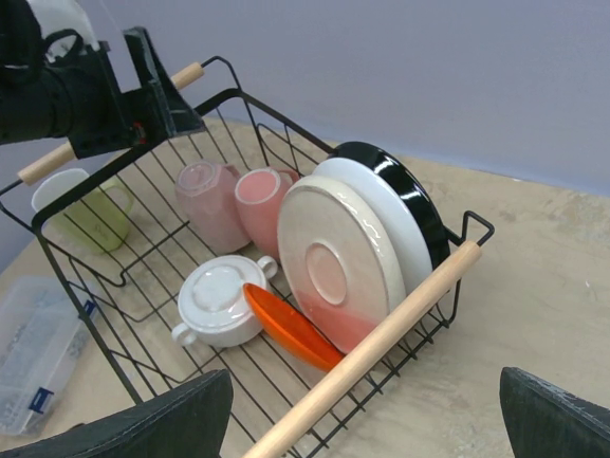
Operator: The wooden handle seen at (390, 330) doesn't move. Which way, right or left, does the pink mug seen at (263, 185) need to travel in the image to reach it?
Robot: Right
Operator: To head to the wooden handle, should the pink mug move down or up in the image?
Robot: Down
Operator: Depth relative to the camera, the wooden handle vs the pink mug: closer or farther?
Robot: Closer
